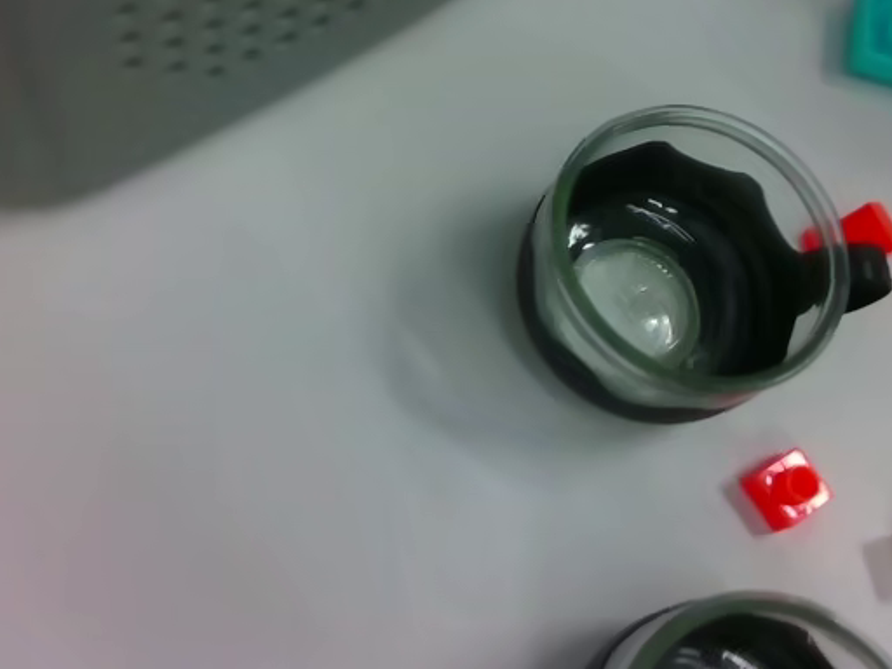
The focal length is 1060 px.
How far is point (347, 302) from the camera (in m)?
0.289
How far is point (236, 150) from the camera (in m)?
0.301
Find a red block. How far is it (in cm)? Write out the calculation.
Position in the image: (784, 486)
Opposite edges: (759, 508), (813, 470)
Apparent span = √((813 - 759)² + (508 - 470)²) = 66 px
Physical span ≈ 1.7 cm
Depth = focal length · physical span / apparent span = 1060 · 1.7 / 66 = 27.3 cm
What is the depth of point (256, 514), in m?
0.263
